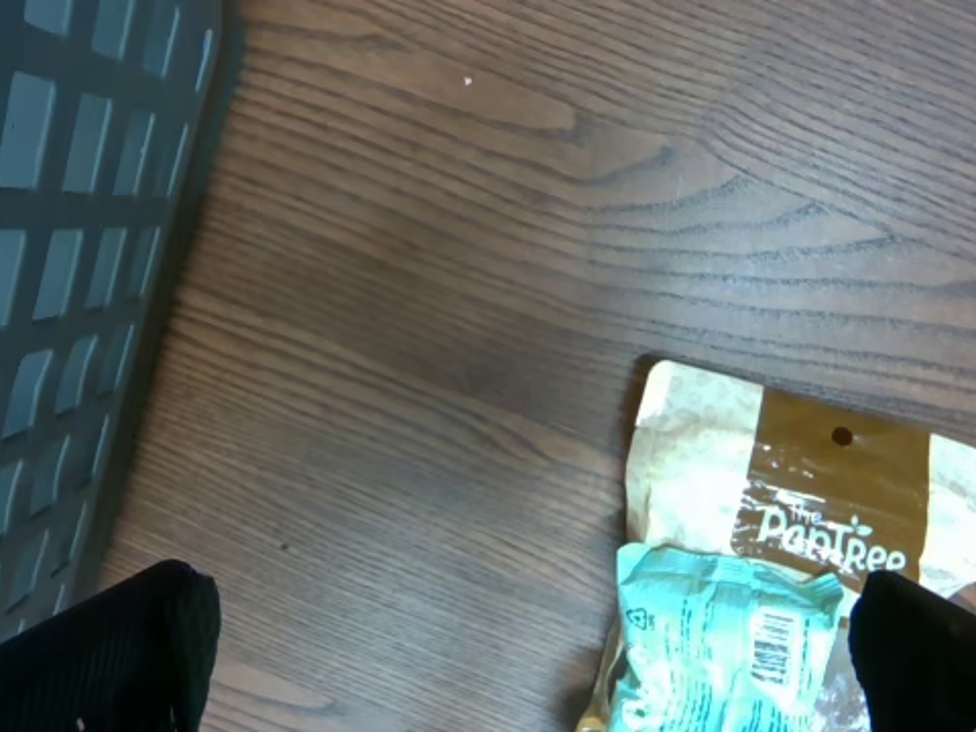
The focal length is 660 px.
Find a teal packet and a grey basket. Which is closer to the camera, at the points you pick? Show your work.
Teal packet: pixel (728, 627), depth: about 23.6 cm
Grey basket: pixel (41, 118), depth: about 15.1 cm
Depths: 15.1 < 23.6
Closer: grey basket
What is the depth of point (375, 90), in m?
0.259
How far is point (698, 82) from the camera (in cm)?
25.1
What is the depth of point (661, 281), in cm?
26.4
